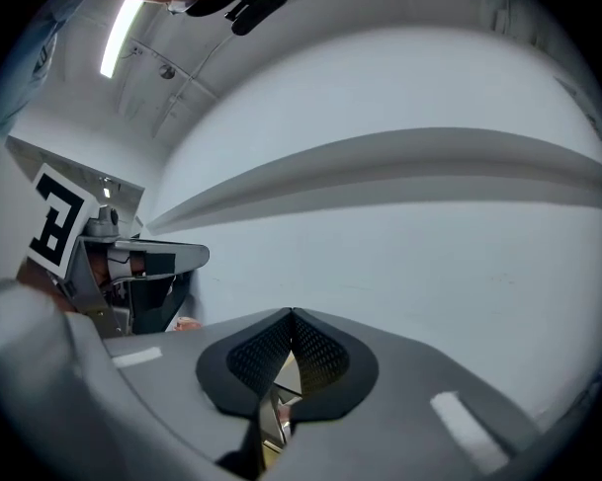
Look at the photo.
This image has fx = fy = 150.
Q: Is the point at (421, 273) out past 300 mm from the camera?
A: yes
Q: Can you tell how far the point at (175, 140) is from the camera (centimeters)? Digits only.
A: 205.1
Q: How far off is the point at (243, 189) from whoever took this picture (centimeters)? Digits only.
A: 75.2
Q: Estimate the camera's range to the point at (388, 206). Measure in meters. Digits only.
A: 0.473
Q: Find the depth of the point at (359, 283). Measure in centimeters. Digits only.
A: 47.8
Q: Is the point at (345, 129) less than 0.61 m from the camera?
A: yes
